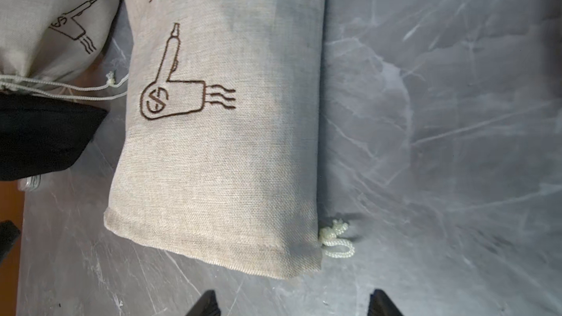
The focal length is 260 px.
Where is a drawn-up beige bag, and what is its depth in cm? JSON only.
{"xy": [213, 194], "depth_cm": 16.0}
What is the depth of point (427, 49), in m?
0.16
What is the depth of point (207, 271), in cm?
24.1
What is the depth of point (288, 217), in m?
0.16
